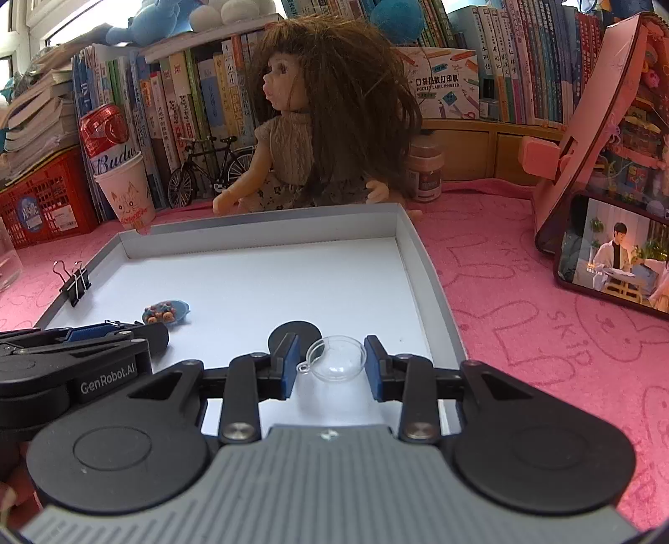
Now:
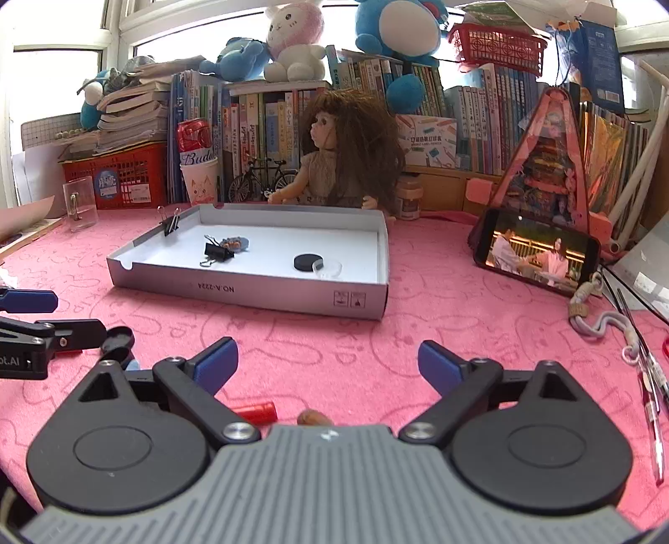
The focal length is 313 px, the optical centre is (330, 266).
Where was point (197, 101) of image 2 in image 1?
[106, 81]
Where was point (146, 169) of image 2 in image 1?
[63, 187]
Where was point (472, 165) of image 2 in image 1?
[501, 113]
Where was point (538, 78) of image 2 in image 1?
[563, 3]
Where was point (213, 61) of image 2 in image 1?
[124, 26]
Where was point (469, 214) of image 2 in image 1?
[506, 181]
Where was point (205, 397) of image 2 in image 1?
on the gripper
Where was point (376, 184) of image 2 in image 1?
[380, 157]
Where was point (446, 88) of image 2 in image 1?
[450, 11]
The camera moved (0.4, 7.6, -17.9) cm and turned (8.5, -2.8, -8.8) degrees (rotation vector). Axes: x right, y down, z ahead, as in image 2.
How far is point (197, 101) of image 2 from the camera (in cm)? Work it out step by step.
In image 1: (106, 81)
Lens distortion: too large to triangulate
Estimated depth ~ 55.1 cm
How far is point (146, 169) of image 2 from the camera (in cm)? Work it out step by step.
In image 1: (63, 187)
Lens distortion: too large to triangulate
Estimated depth ~ 59.0 cm
